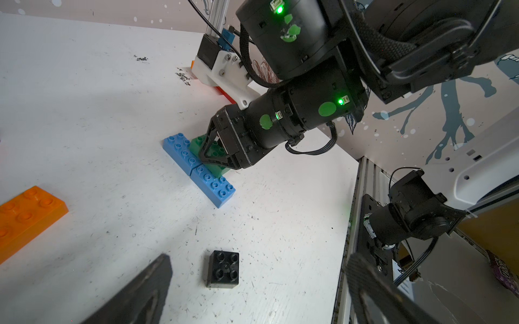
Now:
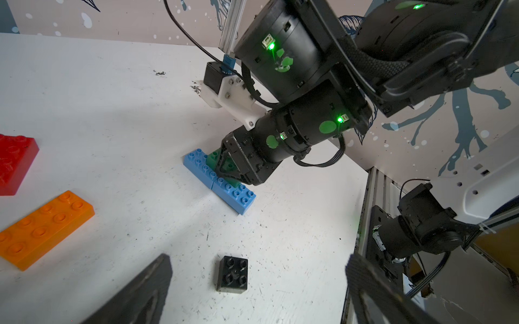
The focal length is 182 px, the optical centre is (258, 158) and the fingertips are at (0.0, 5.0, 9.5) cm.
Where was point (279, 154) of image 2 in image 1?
[272, 137]
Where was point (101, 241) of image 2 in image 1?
[76, 240]
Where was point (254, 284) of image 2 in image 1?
[246, 278]
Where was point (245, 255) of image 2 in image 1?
[236, 249]
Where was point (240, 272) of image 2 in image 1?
[231, 266]
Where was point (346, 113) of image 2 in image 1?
[348, 94]
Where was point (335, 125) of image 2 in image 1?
[335, 107]
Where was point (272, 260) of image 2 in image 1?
[264, 252]
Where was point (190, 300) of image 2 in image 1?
[178, 298]
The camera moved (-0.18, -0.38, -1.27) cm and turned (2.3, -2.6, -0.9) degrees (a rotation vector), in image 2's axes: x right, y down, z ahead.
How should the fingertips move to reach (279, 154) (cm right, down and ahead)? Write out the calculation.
In image 1: (272, 137)
Lens distortion: small
Without the rotation = (272, 137) rotated by (-2.3, 2.6, 0.9) degrees = (281, 145)
Parallax in y = 145 - 154 = -9 px, too small to triangulate
Estimated depth ≈ 21.1 cm
Right of the camera = (x - centre x) · depth / focal length = (279 - 258) · 21.1 / 182 = 2.4 cm
Down from the camera = (y - centre y) · depth / focal length = (154 - 158) · 21.1 / 182 = -0.5 cm
From the fingertips = (right, down, depth) - fingertips = (2.4, -0.5, 21.1) - (0.0, 5.0, 9.5) = (2.4, -5.5, 11.6) cm
Between the fingers? no
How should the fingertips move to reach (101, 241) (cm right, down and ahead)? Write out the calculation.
In image 1: (76, 240)
Lens distortion: small, but non-square pixels can throw off triangulation
Estimated depth ≈ 19.8 cm
Right of the camera ≈ -17.1 cm
Down from the camera ≈ 8.5 cm
From the fingertips = (right, down, depth) - fingertips = (-17.1, 8.5, 19.8) - (0.0, 5.0, 9.5) = (-17.1, 3.5, 10.3) cm
Between the fingers? no
